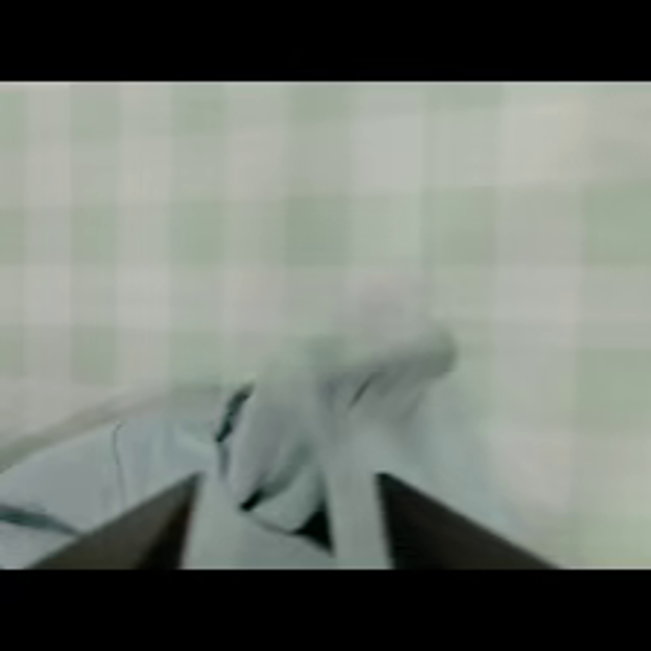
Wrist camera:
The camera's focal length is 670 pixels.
### quick check: the surface at 45,146 or the surface at 376,175 closer to cam?
surface at 376,175

### Camera-to-surface at 47,315 range, in cm? Number only.
46.1

### Does the surface at 318,114 appear closer to the camera than the surface at 42,140 in this picture? Return a boolean.
True

### how about the surface at 254,114, is it farther than 80 centimetres from the camera
Return a boolean.
False

### Estimate the camera's range to the surface at 472,233. Answer in cm. Number only.
34.4

### How far apart, point to point, are the surface at 42,140 and the surface at 472,233, in cm? Number only.
29.6

